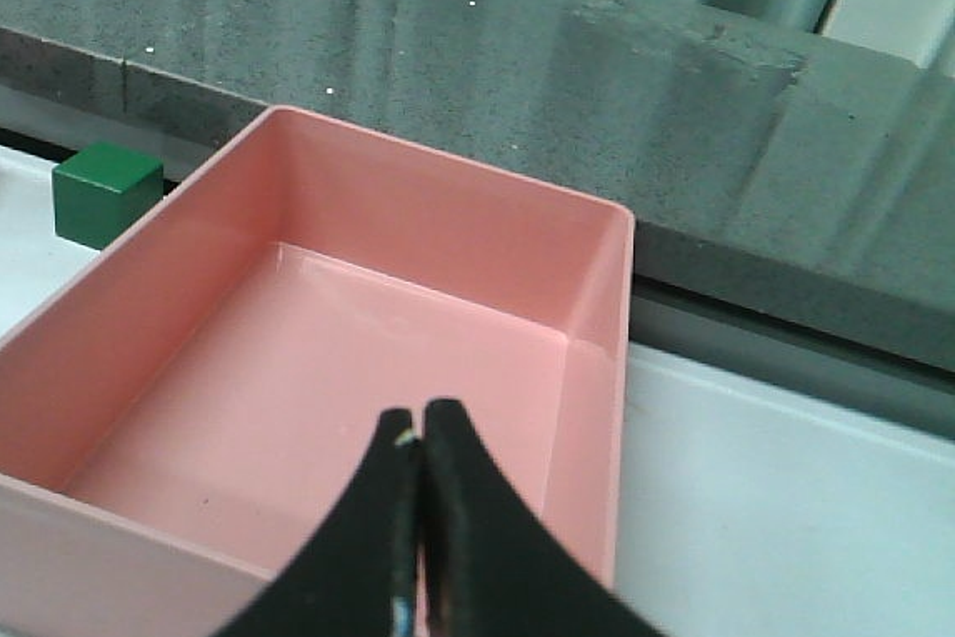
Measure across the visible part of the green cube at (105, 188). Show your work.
True size ≈ 6.6 cm
Edges: (88, 244), (118, 147)
Size in the image = √((118 − 88)² + (244 − 147)²) = 102 px
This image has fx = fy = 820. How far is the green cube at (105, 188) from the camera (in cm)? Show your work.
Distance from the camera = focal length × true size ÷ size in the image = 820 × 6.6 ÷ 102 = 53.1 cm
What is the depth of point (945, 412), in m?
0.538
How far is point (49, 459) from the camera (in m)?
0.354
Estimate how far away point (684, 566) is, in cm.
41.7
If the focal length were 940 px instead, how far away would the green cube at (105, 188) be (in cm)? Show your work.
Distance from the camera = focal length × true size ÷ size in the image = 940 × 6.6 ÷ 102 = 60.8 cm
